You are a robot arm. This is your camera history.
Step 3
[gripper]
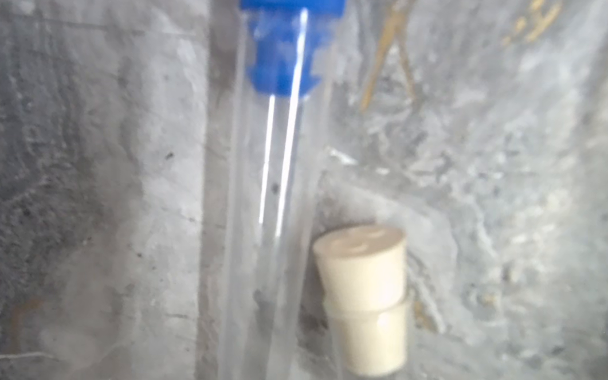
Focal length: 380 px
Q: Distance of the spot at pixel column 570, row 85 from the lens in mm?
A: Its depth is about 72mm.
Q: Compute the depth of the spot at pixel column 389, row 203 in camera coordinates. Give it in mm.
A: I'd estimate 76mm.
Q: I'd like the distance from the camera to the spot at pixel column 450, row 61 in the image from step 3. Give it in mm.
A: 71mm or so.
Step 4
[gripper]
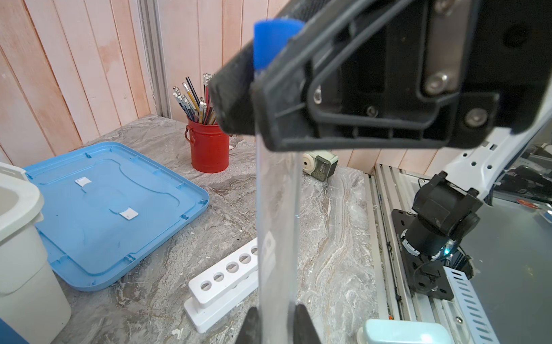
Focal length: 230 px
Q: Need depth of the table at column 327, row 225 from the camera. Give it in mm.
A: Its depth is about 465mm.
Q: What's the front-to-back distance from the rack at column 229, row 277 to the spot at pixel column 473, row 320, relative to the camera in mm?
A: 54mm more distance.
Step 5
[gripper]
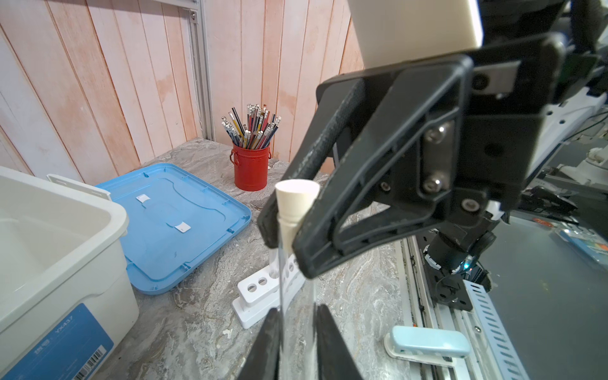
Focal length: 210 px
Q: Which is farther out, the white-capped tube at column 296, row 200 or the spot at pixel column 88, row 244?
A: It would be the spot at pixel column 88, row 244.
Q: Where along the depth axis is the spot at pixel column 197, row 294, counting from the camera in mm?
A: Roughly 345mm.
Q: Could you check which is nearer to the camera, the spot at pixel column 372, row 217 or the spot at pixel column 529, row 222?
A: The spot at pixel column 372, row 217 is in front.
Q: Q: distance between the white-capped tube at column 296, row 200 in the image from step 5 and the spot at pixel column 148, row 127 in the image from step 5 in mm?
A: About 702mm apart.
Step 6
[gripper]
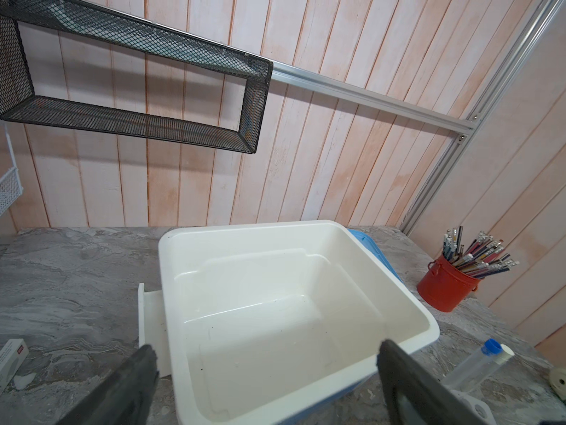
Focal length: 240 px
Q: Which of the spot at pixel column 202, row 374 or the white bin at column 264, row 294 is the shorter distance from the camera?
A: The nearer one is the spot at pixel column 202, row 374.
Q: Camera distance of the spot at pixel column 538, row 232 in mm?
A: Close to 678mm.
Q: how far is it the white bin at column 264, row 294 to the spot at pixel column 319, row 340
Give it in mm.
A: Best guess: 129mm.
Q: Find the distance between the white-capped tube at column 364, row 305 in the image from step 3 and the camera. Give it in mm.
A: Roughly 65mm from the viewpoint.
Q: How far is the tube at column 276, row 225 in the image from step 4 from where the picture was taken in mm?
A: Depth: 74mm.
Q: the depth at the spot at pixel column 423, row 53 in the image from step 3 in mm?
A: Its depth is about 71mm.
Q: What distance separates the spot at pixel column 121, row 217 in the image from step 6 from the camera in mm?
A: Maybe 521mm.
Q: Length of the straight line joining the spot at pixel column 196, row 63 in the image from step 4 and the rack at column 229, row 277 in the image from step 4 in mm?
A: ~640mm
